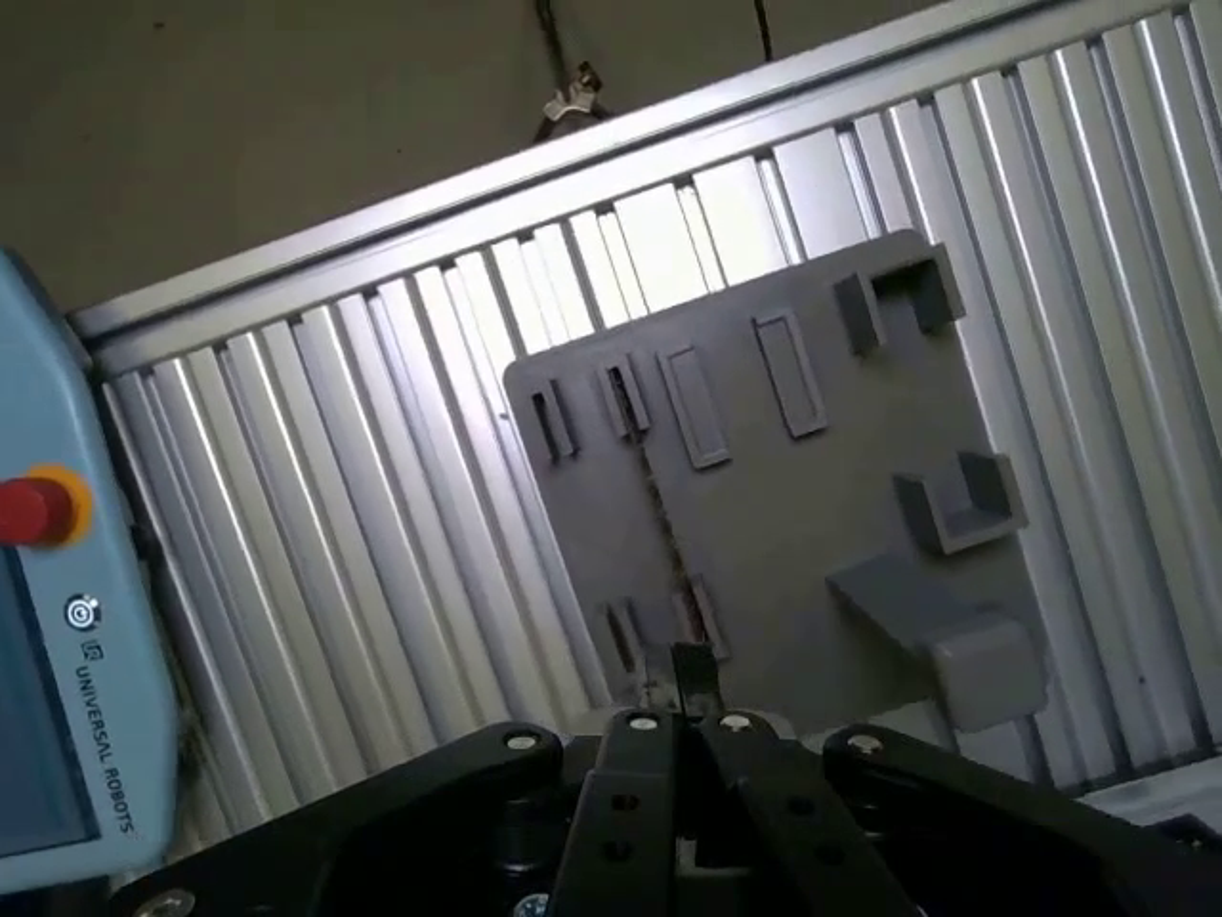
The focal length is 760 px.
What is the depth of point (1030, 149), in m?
0.348
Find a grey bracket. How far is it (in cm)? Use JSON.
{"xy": [944, 530], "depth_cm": 31.8}
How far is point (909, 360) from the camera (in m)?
0.350
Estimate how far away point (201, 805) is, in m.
0.383
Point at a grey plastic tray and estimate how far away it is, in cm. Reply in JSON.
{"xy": [791, 411], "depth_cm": 34.7}
